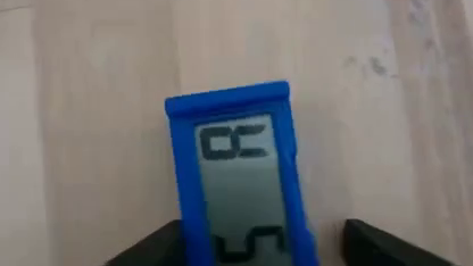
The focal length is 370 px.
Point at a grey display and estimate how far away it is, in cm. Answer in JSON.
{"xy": [235, 141], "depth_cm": 9.2}
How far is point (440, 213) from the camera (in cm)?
10.2
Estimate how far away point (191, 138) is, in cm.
9.1
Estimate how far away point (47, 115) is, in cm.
11.1
